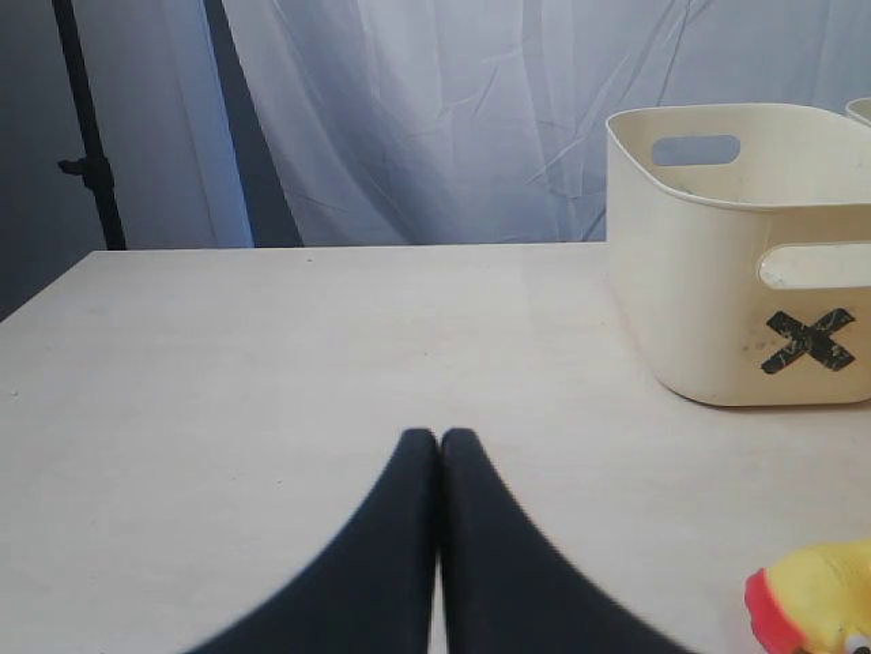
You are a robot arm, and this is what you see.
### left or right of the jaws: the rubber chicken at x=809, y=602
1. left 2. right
2

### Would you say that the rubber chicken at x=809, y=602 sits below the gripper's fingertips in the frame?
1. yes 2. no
1

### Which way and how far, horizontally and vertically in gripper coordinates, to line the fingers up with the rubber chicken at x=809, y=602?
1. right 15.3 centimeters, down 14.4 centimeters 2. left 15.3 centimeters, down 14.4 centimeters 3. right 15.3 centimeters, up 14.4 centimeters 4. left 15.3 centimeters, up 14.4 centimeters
1

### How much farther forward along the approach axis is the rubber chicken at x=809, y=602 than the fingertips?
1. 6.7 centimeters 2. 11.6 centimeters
2

